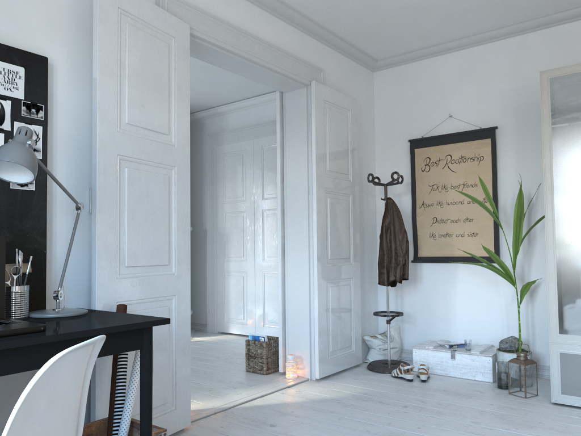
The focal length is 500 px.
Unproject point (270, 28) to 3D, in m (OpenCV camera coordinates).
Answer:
(-0.14, -1.46, 3.70)

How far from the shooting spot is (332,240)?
13.4 feet

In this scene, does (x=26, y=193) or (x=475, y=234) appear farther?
(x=475, y=234)

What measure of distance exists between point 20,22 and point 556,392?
12.0 feet

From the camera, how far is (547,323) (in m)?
3.94

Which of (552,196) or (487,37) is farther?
(487,37)

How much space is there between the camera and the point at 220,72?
5.09m

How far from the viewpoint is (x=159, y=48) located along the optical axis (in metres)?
2.74

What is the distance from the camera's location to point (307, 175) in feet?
13.1

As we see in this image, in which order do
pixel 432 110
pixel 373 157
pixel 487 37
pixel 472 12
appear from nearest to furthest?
pixel 472 12
pixel 487 37
pixel 432 110
pixel 373 157

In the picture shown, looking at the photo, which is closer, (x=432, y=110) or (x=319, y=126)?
(x=319, y=126)

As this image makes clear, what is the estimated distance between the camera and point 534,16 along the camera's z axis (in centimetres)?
395

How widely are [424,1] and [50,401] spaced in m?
3.65

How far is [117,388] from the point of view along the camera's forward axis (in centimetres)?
219

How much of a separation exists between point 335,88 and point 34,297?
3.05 meters

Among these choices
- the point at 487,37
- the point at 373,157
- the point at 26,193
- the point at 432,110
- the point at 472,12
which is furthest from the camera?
the point at 373,157

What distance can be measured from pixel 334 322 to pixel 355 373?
46 cm

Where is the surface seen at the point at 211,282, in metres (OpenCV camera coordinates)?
(-0.99, 0.69, 6.30)

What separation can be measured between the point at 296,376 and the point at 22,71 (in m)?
2.80

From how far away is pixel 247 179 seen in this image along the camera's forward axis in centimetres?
599

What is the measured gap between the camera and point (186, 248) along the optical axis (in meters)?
2.88

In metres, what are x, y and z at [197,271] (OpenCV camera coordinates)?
(-1.21, 0.57, 6.55)

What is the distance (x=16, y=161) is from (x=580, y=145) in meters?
6.14
